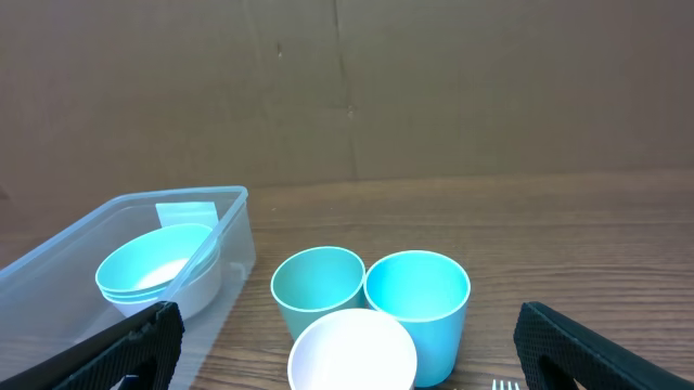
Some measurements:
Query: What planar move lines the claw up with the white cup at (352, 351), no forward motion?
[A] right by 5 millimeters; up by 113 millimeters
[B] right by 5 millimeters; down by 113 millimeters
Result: B
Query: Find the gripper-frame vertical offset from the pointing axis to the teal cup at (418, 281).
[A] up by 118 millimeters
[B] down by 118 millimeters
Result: B
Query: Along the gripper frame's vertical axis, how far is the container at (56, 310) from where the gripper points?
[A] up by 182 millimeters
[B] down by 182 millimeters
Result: B
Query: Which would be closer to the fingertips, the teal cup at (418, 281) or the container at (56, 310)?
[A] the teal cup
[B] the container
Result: A
